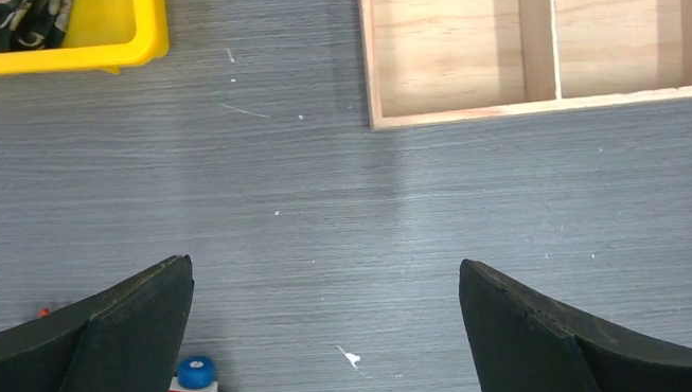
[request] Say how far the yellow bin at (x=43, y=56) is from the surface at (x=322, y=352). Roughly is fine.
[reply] 28 centimeters
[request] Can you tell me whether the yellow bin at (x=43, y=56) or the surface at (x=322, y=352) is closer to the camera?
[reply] the yellow bin at (x=43, y=56)
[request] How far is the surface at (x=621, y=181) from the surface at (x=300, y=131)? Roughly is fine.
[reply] 24 centimeters
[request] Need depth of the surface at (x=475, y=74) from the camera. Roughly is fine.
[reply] 33 centimeters
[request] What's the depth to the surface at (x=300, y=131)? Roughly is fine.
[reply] 34 centimeters
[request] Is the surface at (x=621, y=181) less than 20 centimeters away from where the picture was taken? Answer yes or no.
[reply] no
